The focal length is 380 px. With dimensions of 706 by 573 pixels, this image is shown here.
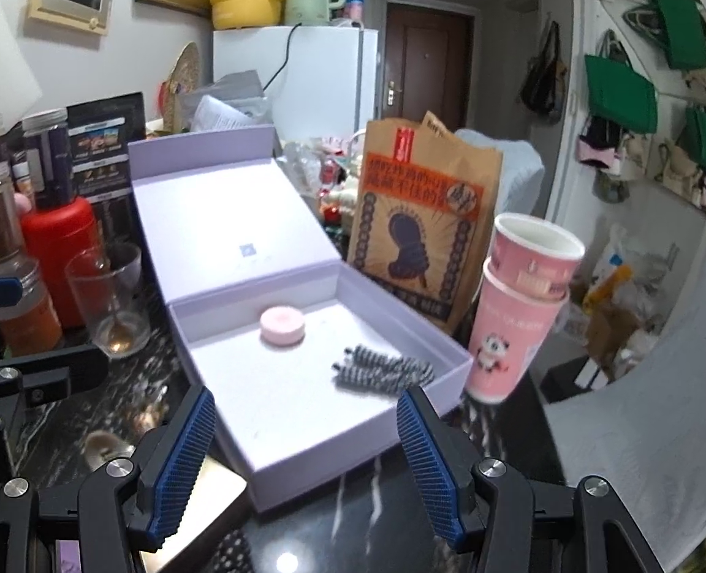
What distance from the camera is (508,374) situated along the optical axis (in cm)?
34.0

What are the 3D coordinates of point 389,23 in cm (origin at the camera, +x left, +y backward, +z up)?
(-45.7, -317.0, 267.2)

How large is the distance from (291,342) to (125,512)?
350 millimetres

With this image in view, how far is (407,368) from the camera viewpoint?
1.196 ft

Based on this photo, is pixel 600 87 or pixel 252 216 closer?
pixel 252 216

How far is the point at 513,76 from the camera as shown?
8.045 ft

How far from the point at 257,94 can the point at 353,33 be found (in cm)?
51.2

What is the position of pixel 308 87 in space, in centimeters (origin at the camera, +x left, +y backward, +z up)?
(11.9, -102.3, 60.3)

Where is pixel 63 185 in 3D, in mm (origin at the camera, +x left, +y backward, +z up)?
(331, -331, 122)

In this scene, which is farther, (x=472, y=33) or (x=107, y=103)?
(x=472, y=33)

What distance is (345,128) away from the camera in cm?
109.0

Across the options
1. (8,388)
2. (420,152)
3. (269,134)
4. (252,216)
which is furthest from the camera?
(269,134)

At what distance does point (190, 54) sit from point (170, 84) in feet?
0.375

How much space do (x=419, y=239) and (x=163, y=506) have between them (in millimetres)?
387

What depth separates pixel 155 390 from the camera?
33.1 cm

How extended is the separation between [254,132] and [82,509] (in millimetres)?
551

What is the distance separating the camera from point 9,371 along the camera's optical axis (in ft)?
0.261

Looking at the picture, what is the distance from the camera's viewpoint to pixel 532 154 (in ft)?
2.226

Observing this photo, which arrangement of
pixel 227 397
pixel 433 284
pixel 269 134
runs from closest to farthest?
pixel 227 397 → pixel 433 284 → pixel 269 134

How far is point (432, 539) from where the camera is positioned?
0.236 meters

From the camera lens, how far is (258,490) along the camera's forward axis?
227 mm

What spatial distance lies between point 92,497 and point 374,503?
0.820ft

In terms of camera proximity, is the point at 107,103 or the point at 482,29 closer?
the point at 107,103
